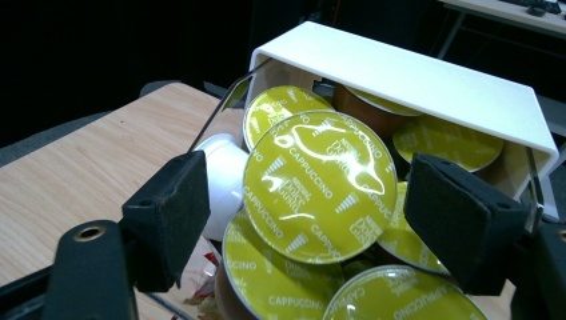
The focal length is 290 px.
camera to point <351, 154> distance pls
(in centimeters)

About 10.0 cm.

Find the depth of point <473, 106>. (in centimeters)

About 13.1 cm.

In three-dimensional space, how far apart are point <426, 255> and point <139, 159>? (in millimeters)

About 414 mm.

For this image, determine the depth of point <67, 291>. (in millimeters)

About 49 mm.

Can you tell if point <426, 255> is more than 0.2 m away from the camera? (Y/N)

N.

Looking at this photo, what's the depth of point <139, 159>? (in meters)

About 0.417 m.

